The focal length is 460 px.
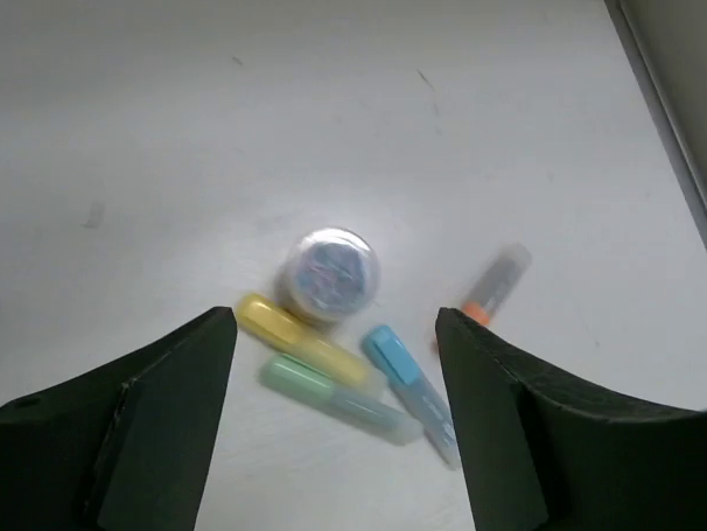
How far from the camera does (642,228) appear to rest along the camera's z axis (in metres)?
0.447

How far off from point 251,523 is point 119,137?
0.276 meters

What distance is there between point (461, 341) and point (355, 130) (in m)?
0.289

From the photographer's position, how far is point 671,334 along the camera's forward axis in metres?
0.427

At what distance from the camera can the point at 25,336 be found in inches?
10.85

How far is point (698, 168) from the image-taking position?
19.57 inches

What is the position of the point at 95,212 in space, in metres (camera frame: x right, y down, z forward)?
(-0.173, -0.035, 0.303)

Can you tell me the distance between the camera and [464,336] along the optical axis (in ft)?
0.379

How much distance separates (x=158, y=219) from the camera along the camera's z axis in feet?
1.030

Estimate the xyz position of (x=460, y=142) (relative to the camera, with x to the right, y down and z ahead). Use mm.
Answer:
(95, -108, 405)

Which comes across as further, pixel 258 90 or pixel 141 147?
pixel 258 90

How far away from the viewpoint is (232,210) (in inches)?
13.03

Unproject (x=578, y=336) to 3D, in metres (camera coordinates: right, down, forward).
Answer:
(0.195, 0.062, 0.395)

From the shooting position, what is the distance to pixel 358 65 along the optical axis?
1.285ft

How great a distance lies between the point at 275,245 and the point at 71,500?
0.273 metres

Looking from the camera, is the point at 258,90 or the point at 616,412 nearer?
the point at 616,412

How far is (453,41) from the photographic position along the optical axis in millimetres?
430

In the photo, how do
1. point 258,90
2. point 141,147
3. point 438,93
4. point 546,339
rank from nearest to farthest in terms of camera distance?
point 141,147 < point 258,90 < point 546,339 < point 438,93

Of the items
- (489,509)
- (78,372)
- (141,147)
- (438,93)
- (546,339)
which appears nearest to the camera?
(489,509)

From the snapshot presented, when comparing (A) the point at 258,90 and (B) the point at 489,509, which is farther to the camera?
(A) the point at 258,90

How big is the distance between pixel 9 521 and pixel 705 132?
2.085 feet

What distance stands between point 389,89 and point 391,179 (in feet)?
0.277

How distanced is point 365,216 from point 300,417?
0.157 m
